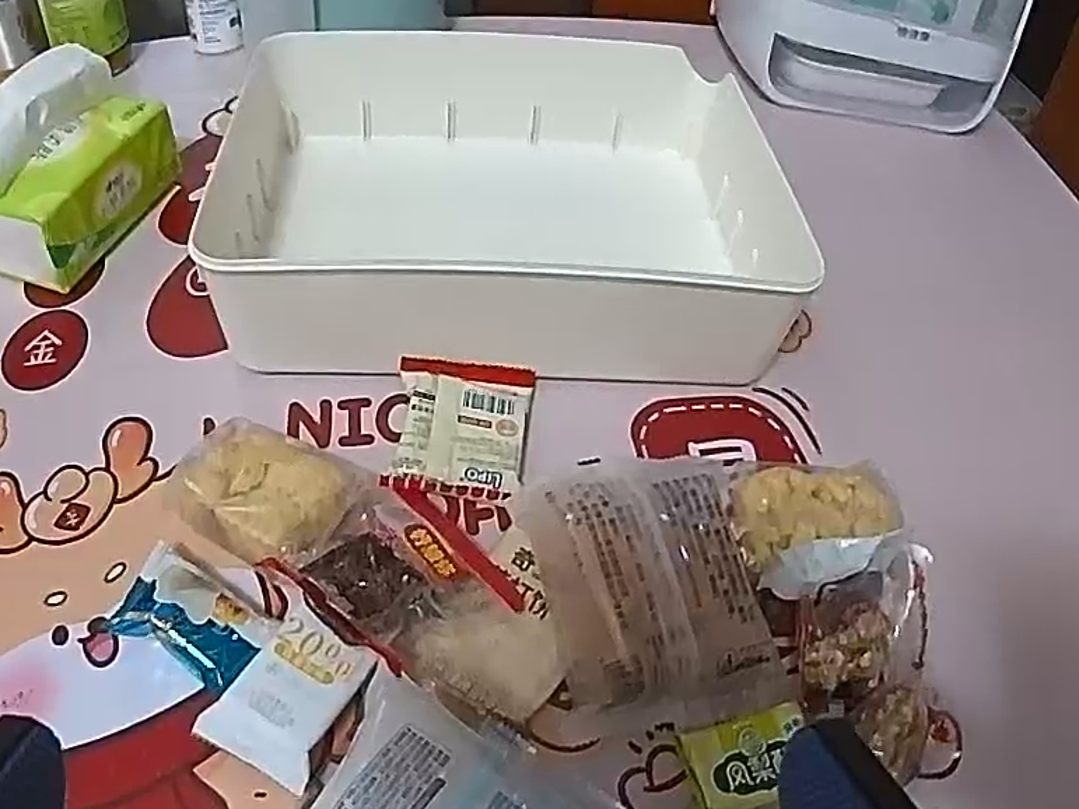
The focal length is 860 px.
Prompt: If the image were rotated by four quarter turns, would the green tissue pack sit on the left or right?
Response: Left

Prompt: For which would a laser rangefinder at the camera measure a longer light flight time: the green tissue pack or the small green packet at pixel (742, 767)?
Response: The green tissue pack

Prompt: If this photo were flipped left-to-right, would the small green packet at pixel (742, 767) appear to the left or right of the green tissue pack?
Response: Left

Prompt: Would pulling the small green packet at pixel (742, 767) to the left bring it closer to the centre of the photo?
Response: Yes

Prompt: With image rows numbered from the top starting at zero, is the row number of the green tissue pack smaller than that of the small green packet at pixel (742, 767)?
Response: Yes

